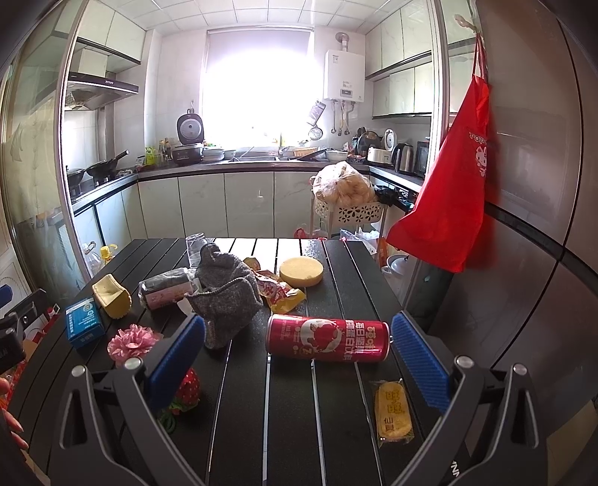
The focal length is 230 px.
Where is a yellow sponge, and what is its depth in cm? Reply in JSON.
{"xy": [299, 270], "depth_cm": 46.4}
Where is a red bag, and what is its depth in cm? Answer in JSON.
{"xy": [441, 228], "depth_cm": 68.6}
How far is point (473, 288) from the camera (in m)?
0.693
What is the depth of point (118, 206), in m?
1.303
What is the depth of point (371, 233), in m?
1.290
